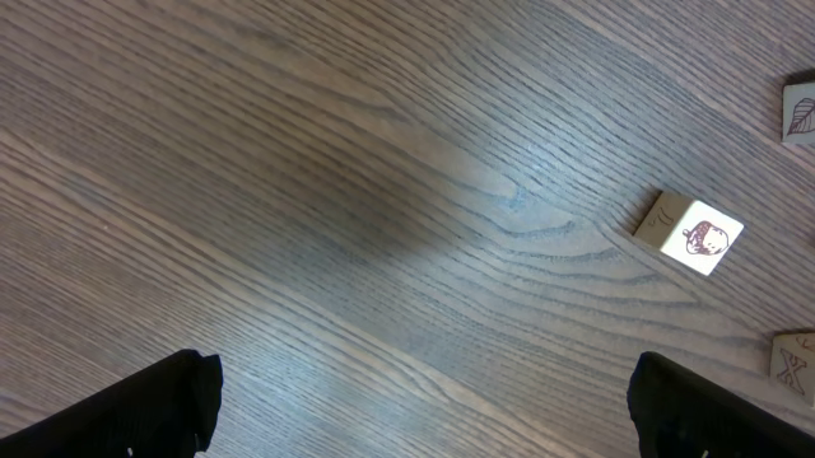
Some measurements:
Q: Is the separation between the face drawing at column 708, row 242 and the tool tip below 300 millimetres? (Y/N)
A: Y.
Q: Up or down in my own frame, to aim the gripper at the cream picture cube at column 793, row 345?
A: Move down.
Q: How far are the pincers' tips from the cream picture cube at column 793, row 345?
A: I estimate 270 millimetres.
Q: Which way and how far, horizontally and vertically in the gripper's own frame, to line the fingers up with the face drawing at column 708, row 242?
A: Move 151 millimetres right and 24 millimetres down.
